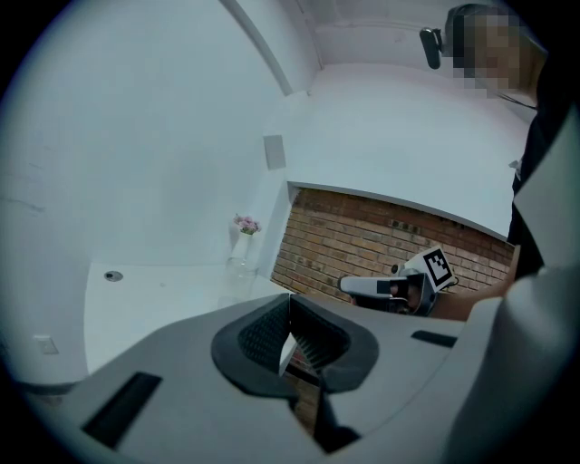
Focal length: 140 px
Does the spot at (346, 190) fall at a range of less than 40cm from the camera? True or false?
false
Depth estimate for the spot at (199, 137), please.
The spot at (199, 137) sits about 46.5cm away.
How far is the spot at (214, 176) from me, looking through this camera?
Its depth is about 59.7cm.
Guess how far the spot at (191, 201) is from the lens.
Looks like 53.2cm.
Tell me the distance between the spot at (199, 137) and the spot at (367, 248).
Estimated: 106.7cm.
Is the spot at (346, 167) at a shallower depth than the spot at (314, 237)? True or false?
true
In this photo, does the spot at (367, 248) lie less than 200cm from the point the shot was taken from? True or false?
true
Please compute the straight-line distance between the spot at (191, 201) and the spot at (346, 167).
Just about 85.7cm.
